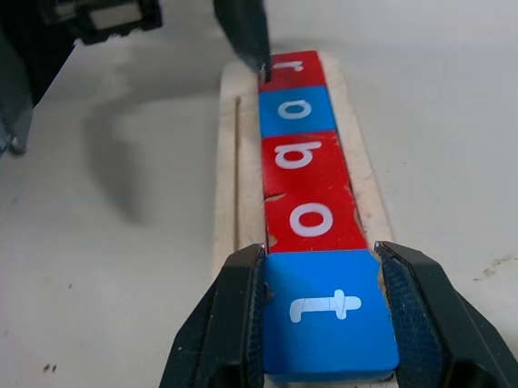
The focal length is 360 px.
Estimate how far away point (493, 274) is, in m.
0.120
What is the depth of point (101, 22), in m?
0.148
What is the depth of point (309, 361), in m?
0.082
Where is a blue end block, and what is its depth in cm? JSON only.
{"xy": [328, 320], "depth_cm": 8.7}
